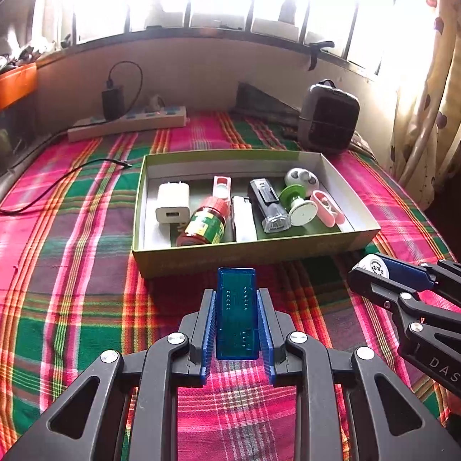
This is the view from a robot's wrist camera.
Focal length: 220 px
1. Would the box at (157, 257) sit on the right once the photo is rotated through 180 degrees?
Yes
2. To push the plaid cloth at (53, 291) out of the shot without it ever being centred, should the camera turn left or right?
Right
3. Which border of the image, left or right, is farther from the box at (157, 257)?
Right
